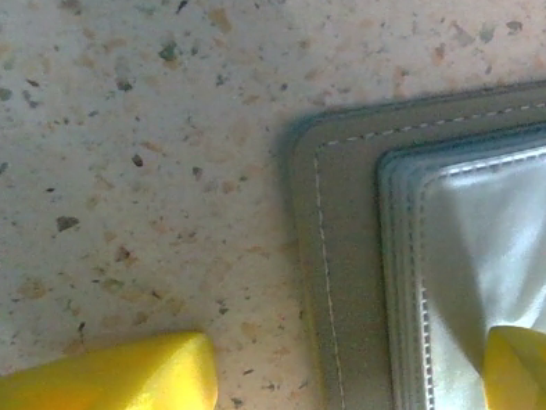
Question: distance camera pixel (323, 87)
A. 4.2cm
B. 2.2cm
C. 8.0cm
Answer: C

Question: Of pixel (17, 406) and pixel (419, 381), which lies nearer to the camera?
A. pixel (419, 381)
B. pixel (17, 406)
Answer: B

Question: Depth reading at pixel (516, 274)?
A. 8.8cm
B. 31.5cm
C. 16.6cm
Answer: A

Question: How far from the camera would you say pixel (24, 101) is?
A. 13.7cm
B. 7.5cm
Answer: B

